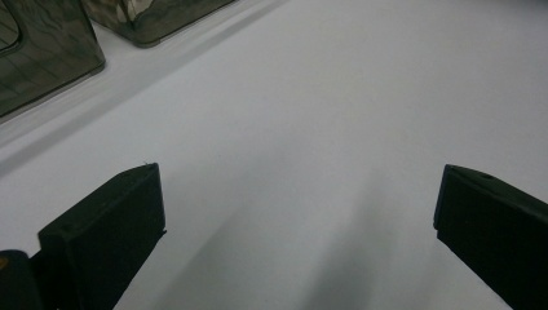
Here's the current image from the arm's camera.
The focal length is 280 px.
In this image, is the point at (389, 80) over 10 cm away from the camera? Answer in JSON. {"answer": true}
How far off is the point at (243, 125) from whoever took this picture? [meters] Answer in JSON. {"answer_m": 0.159}
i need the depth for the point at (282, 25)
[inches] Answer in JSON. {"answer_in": 9.0}
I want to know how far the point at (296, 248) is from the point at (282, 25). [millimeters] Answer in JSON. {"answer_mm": 183}
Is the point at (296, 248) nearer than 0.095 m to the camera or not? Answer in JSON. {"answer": false}
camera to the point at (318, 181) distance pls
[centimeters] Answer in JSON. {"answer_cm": 14.2}
